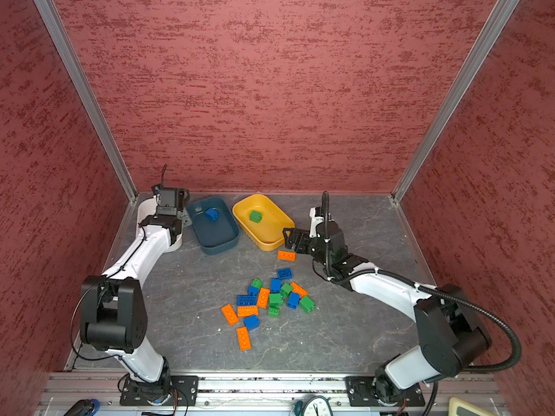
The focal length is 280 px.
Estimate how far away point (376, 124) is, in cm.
100.2
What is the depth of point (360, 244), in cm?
107.4
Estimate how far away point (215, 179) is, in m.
1.21
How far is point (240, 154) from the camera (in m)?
1.10
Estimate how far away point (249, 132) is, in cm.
102.2
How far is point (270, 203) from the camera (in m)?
1.13
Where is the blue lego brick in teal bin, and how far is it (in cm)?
(212, 214), 114.5 cm
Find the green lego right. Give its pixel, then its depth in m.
(306, 302), 0.899 m
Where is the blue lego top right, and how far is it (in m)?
(283, 273), 0.975 m
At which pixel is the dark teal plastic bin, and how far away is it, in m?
(229, 231), 1.100 m
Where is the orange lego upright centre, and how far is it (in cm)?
(264, 292), 94.2 cm
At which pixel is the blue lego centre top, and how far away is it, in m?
(275, 284), 0.948 m
